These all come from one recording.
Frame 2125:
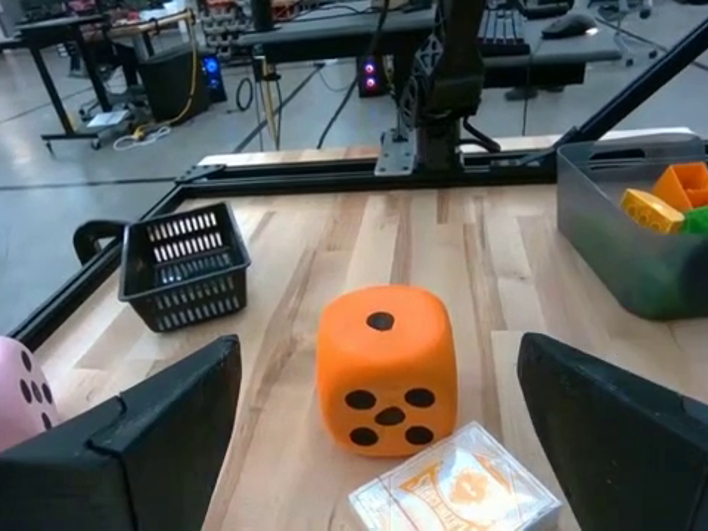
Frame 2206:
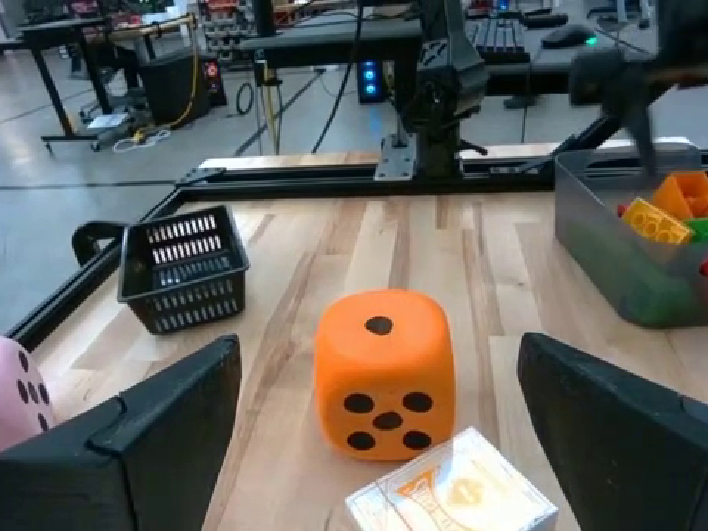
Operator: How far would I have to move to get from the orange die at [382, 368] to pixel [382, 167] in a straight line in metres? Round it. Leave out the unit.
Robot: 0.45
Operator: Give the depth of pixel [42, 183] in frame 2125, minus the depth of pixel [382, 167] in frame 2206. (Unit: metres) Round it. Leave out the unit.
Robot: 2.77
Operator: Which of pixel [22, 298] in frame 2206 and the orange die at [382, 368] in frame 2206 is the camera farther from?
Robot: pixel [22, 298] in frame 2206
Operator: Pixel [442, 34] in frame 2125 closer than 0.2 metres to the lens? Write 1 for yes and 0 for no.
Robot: 0
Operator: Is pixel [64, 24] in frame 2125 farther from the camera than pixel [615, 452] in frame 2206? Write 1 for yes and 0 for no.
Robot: 1
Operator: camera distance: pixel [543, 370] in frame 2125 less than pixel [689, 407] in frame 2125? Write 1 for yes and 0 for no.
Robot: 0
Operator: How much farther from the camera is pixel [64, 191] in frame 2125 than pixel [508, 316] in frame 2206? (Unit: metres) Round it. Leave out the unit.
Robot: 2.87
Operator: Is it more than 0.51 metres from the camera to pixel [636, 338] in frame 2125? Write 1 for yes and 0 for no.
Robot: 0
